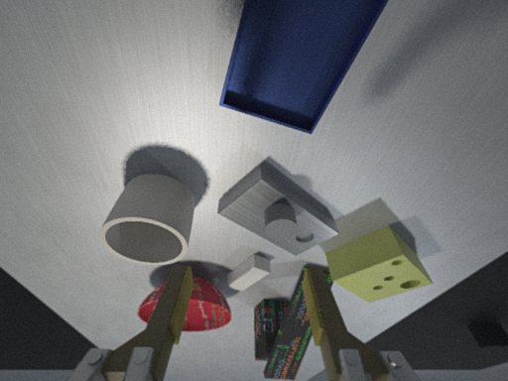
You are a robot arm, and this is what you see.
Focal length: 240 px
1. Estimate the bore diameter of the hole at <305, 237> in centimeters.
Approximately 1.7 cm
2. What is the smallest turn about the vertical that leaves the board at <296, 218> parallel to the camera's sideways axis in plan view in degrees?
Approximately 43°
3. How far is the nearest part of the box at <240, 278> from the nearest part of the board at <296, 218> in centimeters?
Approximately 4.1 cm
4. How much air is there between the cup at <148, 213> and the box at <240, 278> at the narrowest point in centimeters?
Approximately 9.1 cm
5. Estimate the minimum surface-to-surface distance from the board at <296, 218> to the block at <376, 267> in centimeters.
Approximately 4.2 cm
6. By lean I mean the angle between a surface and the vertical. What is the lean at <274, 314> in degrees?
Approximately 0°
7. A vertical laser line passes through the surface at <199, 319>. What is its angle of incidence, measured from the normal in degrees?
Approximately 62°
